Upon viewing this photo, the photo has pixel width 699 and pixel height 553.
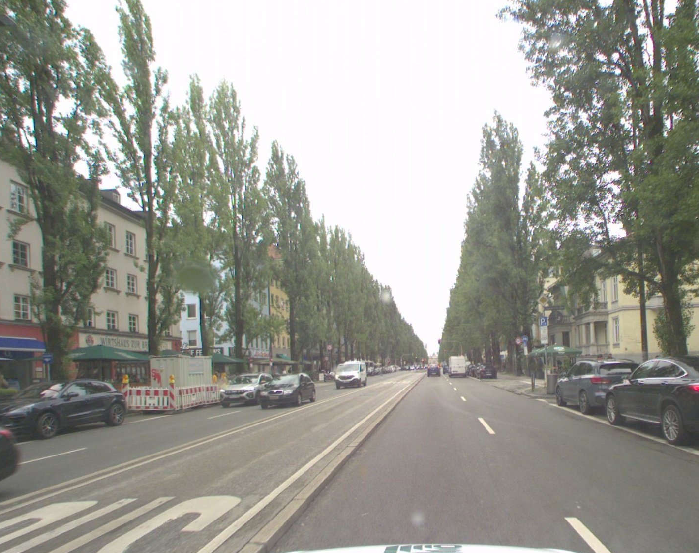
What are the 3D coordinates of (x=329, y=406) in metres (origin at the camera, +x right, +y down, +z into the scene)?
(-0.70, 4.62, 17.01)

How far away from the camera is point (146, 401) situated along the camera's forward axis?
70.1 ft

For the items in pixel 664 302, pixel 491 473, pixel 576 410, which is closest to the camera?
pixel 491 473

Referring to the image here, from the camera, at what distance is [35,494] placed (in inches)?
241

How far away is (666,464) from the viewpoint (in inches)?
238

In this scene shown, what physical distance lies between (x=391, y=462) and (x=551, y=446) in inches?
123

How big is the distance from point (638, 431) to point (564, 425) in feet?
5.64

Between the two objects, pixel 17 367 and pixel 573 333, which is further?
pixel 573 333

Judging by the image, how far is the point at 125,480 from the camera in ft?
21.4

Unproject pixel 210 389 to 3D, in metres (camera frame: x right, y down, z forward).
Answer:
(-6.86, 5.61, 24.48)

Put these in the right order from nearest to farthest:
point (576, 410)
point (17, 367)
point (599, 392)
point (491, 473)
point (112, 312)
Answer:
point (491, 473), point (599, 392), point (576, 410), point (17, 367), point (112, 312)

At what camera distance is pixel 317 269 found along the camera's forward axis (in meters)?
66.0

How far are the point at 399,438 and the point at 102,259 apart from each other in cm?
1923

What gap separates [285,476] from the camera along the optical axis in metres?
6.05

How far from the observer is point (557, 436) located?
8.97 meters

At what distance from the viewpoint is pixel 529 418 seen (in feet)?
39.6

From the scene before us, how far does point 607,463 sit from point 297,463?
4.61 metres

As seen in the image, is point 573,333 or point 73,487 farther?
point 573,333

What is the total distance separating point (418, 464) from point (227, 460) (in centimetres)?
300

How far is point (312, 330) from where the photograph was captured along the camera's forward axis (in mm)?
56167

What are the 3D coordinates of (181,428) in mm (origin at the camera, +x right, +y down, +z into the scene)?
(-4850, 4396, 14238)

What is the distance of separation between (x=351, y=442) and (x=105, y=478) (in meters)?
3.90

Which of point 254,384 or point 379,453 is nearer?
point 379,453
